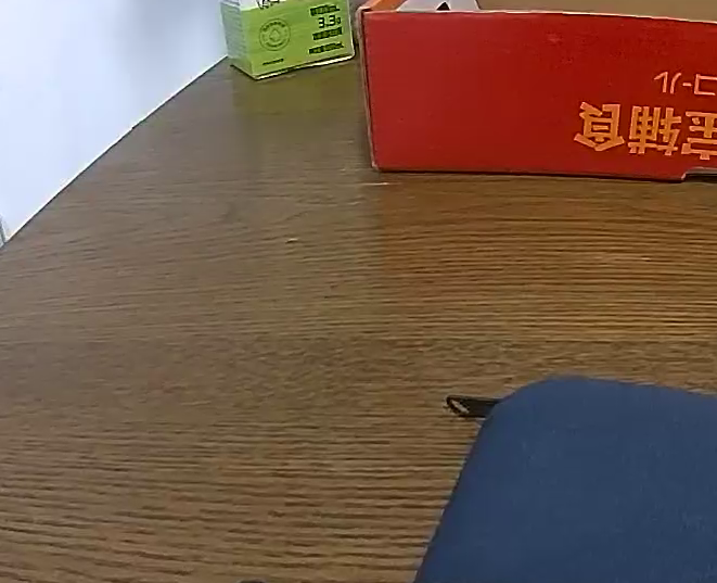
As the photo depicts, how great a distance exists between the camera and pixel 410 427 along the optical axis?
8.00 inches

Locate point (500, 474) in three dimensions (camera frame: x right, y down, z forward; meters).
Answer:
(0.026, 0.034, 0.144)

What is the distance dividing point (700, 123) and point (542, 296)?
0.112 metres

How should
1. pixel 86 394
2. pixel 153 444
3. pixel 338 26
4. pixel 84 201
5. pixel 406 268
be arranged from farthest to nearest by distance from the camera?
pixel 338 26
pixel 84 201
pixel 406 268
pixel 86 394
pixel 153 444

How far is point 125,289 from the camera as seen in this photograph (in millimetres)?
291

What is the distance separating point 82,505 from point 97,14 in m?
0.619

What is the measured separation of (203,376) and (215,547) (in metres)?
0.069

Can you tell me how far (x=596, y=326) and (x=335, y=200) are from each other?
136 mm

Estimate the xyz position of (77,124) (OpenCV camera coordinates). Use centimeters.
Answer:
(-28.3, -16.8, 76.1)

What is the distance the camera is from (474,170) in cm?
33.7

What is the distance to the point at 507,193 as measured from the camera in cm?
31.6

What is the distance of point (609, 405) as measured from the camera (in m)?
0.156

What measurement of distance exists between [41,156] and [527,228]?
2.118 feet

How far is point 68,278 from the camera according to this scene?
0.307m

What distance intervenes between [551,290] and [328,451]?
0.095m

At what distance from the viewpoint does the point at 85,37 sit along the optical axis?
0.712 metres

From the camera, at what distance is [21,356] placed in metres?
0.262

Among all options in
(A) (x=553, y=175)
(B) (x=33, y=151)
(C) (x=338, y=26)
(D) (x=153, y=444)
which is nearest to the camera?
(D) (x=153, y=444)

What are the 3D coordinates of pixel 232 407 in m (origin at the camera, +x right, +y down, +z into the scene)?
(-0.035, 0.031, 0.221)

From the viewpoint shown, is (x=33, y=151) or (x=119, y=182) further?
(x=33, y=151)

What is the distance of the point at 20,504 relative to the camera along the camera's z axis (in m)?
0.198

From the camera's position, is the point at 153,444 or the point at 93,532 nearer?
the point at 93,532

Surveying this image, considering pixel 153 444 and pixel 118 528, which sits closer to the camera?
pixel 118 528
